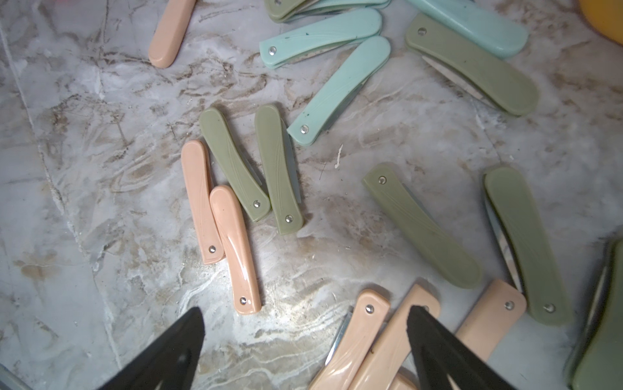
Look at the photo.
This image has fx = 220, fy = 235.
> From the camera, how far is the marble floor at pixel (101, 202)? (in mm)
About 212 millimeters
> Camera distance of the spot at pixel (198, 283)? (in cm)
About 19.2 centimeters
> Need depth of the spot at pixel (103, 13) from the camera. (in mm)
About 221 millimeters
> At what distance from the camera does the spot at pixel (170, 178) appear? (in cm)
About 20.1 centimeters
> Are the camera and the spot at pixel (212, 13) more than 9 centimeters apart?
Yes
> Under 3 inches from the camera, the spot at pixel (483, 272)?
No
